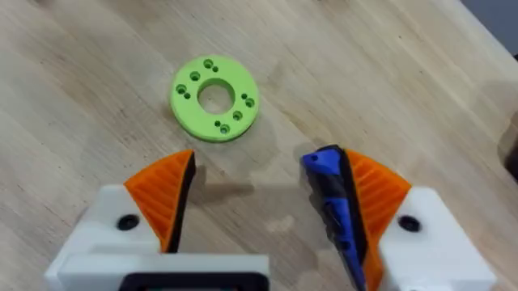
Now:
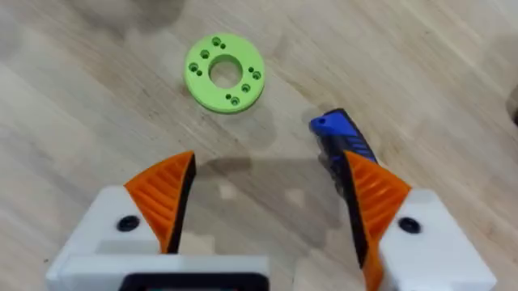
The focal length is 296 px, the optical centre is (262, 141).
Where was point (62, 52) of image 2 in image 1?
[30, 61]
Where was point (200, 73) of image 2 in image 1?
[188, 97]
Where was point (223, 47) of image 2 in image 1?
[216, 70]
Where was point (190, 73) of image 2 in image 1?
[177, 96]
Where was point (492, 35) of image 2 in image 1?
[482, 80]
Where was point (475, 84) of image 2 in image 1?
[468, 127]
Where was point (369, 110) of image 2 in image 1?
[365, 147]
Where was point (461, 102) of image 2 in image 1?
[455, 144]
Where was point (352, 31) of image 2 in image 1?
[349, 64]
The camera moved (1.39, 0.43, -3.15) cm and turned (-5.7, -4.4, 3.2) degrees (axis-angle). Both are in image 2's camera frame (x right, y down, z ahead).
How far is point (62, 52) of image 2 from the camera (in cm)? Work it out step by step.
Match in image 1: (30, 61)
Lens distortion: small
With the camera's turn undone = (30, 61) rotated by (5.7, 4.4, -3.2) degrees = (54, 46)
Disparity in x = 54 − 62 = -8 px, too small to triangulate
Estimated depth ≈ 31.9 cm
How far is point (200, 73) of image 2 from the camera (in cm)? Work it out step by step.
Match in image 1: (188, 97)
Lens distortion: small
With the camera's turn undone = (188, 97) rotated by (5.7, 4.4, -3.2) degrees = (207, 71)
Disparity in x = 207 − 200 = 7 px, too small to triangulate
Estimated depth ≈ 32.8 cm
